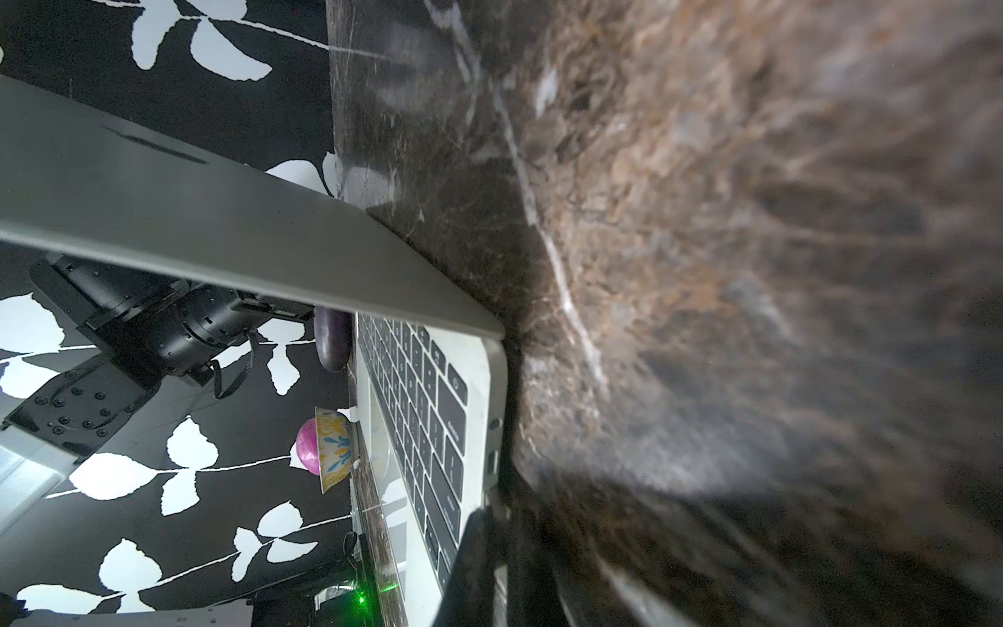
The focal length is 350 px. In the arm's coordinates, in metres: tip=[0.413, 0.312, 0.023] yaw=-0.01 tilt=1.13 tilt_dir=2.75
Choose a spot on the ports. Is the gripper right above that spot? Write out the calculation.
Ports: at (491, 462)
Spot straight below the gripper: (528, 513)
Gap right in the picture ≈ -0.010 m
Gap up in the picture ≈ 0.011 m
Picture right, in the arm's axes = (cos(yaw), sin(yaw)) = (cos(-0.01), sin(-0.01)) = (1.000, -0.010)
Picture up, in the arm's axes = (-sin(yaw), cos(yaw)) = (0.010, 1.000)
Move = gap right * picture right + gap up * picture up = -0.010 * (1.000, -0.010) + 0.011 * (0.010, 1.000) = (-0.010, 0.011) m
Goal = tip + move = (0.413, 0.312) + (-0.010, 0.011) = (0.403, 0.323) m
Distance to move = sqrt((-0.010)^2 + 0.011^2) = 0.015 m
Lined up (within 0.02 m)? 0.015 < 0.02, so yes
